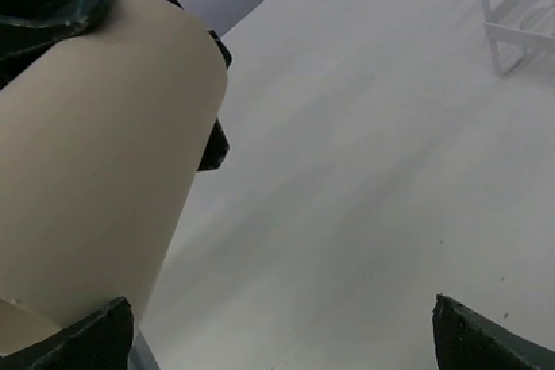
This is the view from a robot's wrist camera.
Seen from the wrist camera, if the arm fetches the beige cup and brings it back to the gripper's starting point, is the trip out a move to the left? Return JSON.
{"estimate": "yes"}
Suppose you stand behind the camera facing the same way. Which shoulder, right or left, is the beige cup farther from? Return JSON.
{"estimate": "right"}
